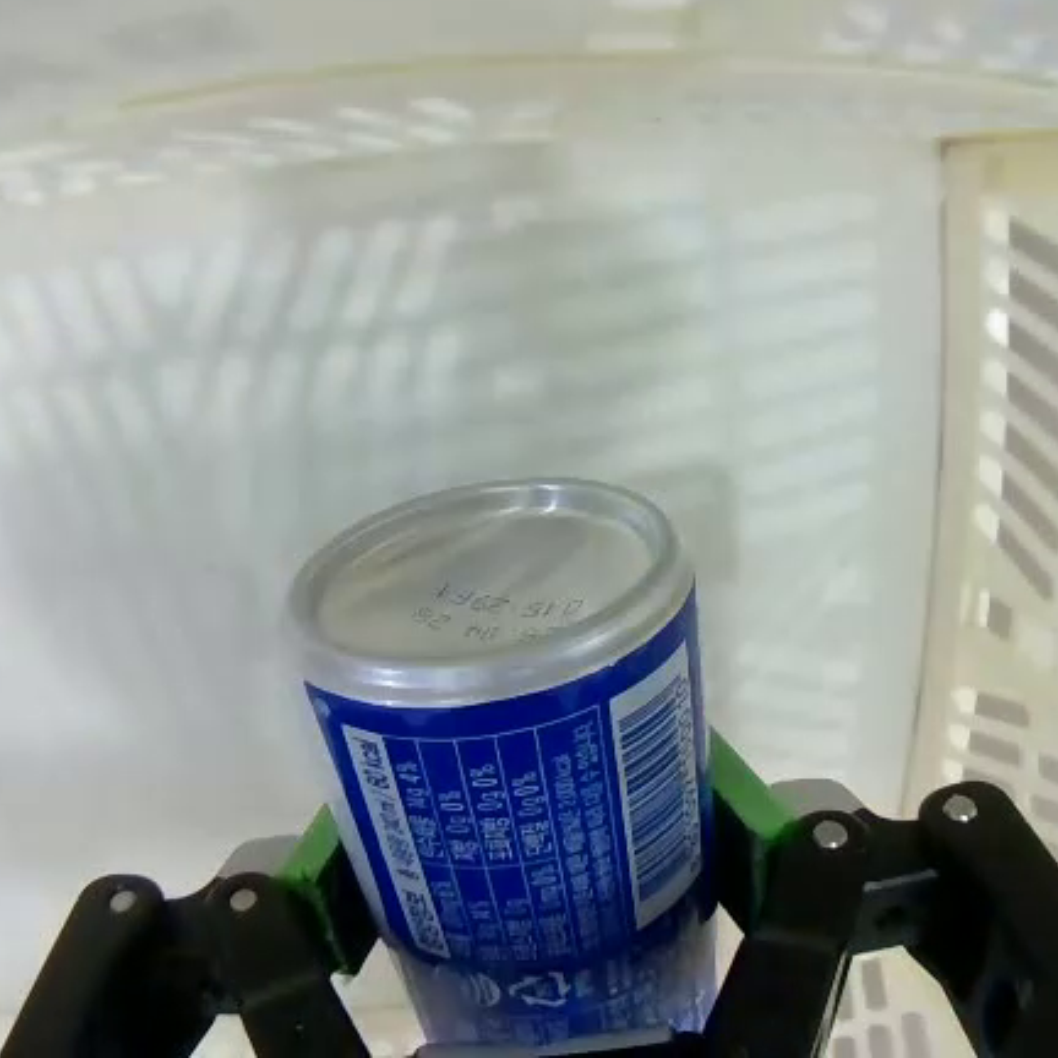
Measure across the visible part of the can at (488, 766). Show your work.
True span ≈ 4.6 cm
Edges: (334, 784), (707, 742)
Span in the image = √((707 − 334)² + (784 − 742)²) = 375 px
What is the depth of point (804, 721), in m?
0.226
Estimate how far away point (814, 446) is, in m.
0.205
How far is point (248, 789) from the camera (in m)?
0.211
